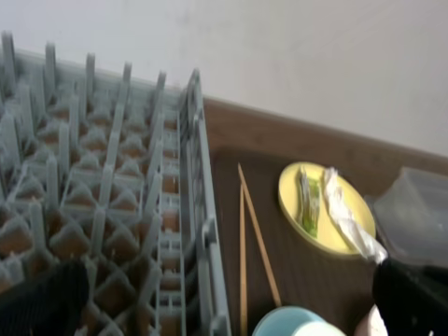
Prompt: Move the end effector until it points at the light blue bowl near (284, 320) — how far in each direction, sideways and vertical, in cm? Answer in JSON. Positive means right and up.
Response: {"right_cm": 6.1, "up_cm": -21.2}

Prompt: From the fingertips, how far forward (along the gripper axis) is the light blue bowl, in cm? Answer in JSON.
Response: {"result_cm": 14.4}

